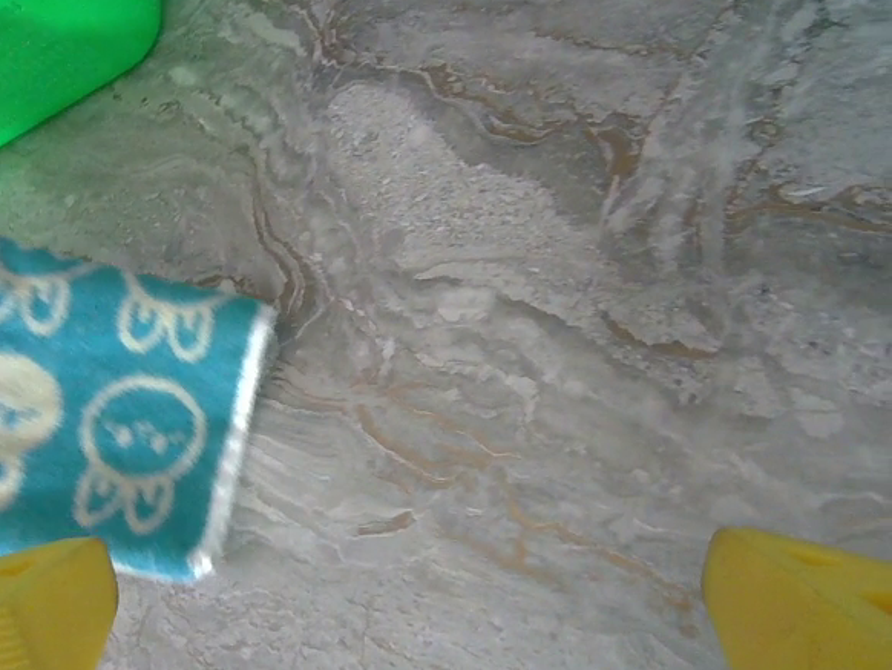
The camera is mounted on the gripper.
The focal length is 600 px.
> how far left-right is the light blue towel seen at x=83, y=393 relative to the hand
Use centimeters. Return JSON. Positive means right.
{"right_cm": -13.7}
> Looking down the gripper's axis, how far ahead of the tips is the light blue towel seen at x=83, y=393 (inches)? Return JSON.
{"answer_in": 5.9}
